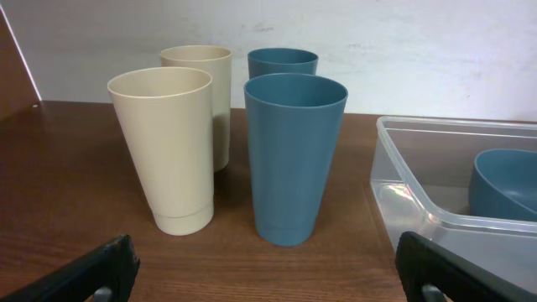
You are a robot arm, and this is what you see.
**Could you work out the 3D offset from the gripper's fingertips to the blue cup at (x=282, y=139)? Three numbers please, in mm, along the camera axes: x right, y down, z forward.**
(11, -43, 123)

